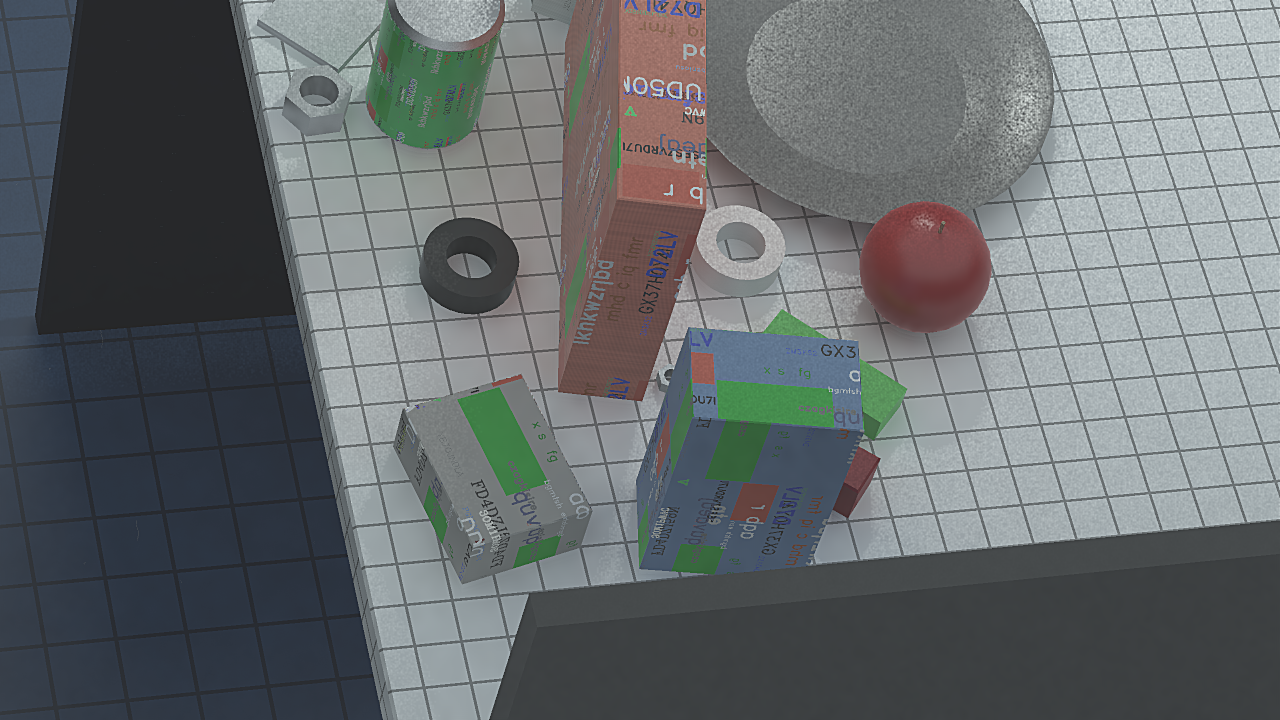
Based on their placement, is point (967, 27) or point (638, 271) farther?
point (967, 27)

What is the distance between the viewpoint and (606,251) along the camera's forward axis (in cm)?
269.2

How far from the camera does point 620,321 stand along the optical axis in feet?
9.03

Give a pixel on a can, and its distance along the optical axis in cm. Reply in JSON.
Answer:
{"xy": [432, 69], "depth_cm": 282.9}

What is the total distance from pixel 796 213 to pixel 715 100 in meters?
0.09

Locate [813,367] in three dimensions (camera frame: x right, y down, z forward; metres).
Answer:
(0.101, 0.004, 2.653)

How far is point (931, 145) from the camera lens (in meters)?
2.97

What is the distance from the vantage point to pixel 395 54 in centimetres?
283.6

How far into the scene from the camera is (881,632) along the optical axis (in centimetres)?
236.4

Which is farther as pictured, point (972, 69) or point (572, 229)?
point (972, 69)

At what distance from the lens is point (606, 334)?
276.3 centimetres

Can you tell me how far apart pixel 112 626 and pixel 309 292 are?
3.111ft

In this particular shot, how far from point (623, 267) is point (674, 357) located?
154 millimetres

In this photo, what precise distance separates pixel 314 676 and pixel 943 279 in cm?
103.8

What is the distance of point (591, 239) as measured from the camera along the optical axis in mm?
2738

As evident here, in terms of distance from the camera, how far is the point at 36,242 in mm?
3904

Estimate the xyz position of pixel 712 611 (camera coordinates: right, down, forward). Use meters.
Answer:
(0.037, 0.127, 2.305)
